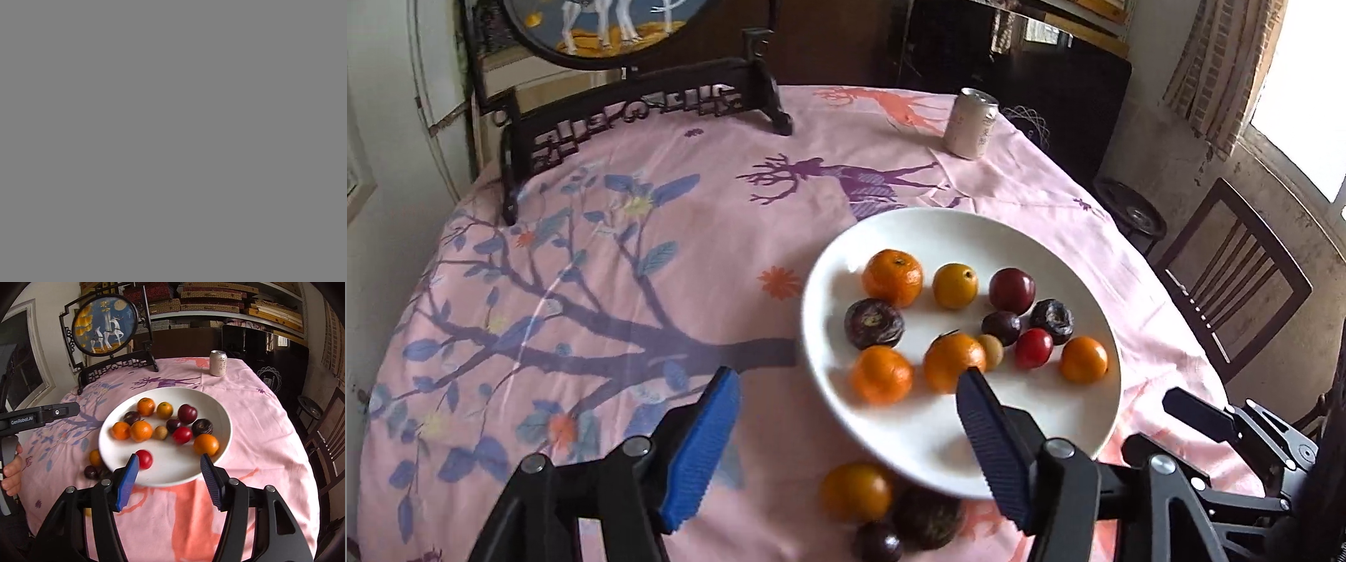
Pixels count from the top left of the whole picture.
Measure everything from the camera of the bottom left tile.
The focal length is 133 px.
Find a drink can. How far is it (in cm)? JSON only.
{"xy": [218, 363], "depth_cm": 41.2}
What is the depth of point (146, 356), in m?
0.553
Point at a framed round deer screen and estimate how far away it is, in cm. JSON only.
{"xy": [105, 325], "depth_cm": 40.4}
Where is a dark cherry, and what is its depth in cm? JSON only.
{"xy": [91, 472], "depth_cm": 18.5}
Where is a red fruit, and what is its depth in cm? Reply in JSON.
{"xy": [144, 459], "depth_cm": 19.0}
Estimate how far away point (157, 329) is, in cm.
104.8
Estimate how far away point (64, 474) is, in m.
0.203
